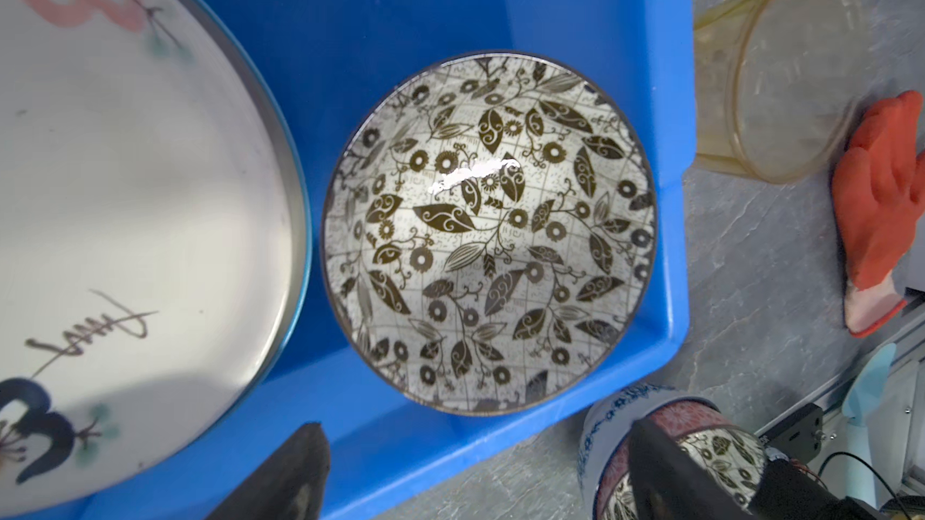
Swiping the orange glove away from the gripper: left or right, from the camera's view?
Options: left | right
right
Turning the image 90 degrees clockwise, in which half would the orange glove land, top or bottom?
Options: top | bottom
bottom
